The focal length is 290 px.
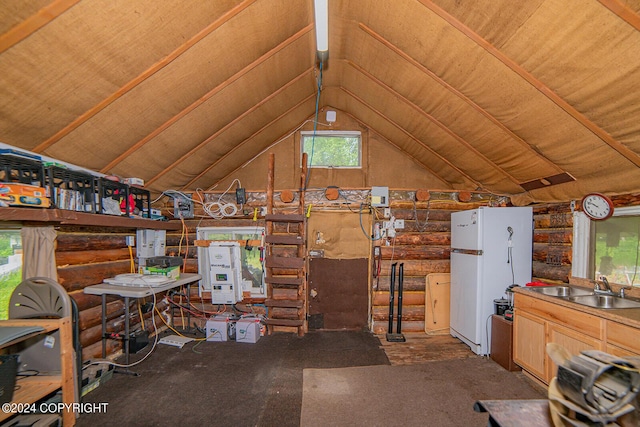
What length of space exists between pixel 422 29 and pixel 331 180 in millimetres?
3011

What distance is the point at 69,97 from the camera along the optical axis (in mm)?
2230

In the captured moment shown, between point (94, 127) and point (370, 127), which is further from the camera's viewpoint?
point (370, 127)

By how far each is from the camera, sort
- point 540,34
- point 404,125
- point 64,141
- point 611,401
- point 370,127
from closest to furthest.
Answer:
1. point 611,401
2. point 540,34
3. point 64,141
4. point 404,125
5. point 370,127

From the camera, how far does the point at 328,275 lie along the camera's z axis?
4934mm

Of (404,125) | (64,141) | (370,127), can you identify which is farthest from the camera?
(370,127)

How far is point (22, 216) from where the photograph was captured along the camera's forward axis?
2359 millimetres

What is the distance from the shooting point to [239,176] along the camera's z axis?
538cm

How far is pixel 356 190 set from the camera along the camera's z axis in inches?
193

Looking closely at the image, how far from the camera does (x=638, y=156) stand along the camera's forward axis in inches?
97.9

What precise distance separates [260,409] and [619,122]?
3.92 m

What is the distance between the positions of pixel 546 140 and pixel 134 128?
410 centimetres

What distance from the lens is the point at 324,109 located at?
5363 millimetres

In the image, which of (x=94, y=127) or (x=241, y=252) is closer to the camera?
(x=94, y=127)

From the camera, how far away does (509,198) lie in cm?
469

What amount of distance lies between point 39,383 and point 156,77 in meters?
2.65

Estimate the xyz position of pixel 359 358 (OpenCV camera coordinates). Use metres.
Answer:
(0.52, 1.92, 3.91)

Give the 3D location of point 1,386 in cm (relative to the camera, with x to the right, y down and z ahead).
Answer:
(-217, 118, 201)

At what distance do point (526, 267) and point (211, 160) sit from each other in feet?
15.5

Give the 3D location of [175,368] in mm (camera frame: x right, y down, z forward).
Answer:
(-1761, 1888, 3590)

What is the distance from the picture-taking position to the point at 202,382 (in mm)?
3287

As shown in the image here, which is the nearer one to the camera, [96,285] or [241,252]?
[96,285]

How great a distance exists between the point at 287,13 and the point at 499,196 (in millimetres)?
4148
